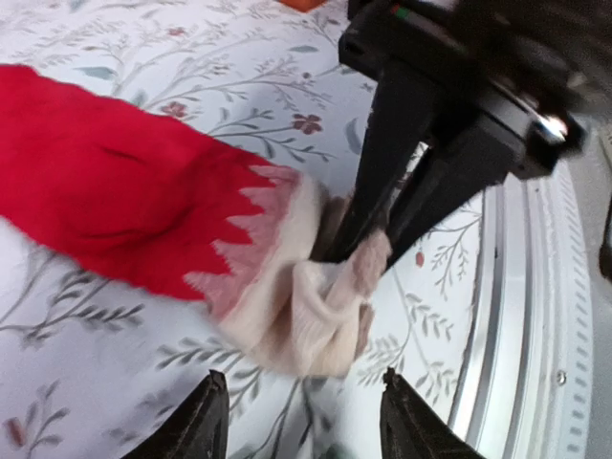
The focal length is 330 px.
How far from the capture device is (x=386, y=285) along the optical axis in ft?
0.461

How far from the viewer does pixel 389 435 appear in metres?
0.081

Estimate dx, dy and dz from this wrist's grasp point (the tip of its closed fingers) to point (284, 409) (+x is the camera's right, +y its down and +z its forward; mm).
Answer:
(-7, 14, 10)

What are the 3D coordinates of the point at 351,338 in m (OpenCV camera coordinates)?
(0.017, 0.039, 0.107)

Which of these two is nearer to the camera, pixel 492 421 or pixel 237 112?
pixel 492 421

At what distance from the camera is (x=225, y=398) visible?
0.090 metres

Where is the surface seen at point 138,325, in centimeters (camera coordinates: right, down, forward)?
(-5.9, 3.6, 10.3)

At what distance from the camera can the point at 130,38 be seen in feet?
0.585

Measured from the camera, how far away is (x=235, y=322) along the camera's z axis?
0.106 meters

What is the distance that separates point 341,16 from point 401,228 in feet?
0.860

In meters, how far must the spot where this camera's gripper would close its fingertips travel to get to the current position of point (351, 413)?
0.030

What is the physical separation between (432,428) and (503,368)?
4.26 inches

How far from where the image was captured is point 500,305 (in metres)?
0.154

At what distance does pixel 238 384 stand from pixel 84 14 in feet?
0.926

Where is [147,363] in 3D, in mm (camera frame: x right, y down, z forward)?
(-54, 48, 98)

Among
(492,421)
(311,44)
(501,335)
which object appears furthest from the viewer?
(311,44)

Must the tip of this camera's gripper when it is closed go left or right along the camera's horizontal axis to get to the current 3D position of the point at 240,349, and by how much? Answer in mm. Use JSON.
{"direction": "left", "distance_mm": 23}

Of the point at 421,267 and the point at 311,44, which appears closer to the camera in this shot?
the point at 421,267

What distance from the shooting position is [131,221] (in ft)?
0.355

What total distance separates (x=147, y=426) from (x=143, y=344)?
1.16 inches

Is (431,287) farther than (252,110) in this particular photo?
No

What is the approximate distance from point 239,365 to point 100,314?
0.055m

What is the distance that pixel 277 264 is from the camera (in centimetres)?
11.4

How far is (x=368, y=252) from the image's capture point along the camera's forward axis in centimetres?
10.3

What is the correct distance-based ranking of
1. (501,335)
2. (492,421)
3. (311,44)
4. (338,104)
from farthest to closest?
(311,44)
(338,104)
(501,335)
(492,421)

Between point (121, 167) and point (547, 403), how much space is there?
242 millimetres

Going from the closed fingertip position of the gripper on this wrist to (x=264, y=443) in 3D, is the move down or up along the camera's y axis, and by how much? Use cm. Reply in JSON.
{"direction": "down", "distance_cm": 2.4}
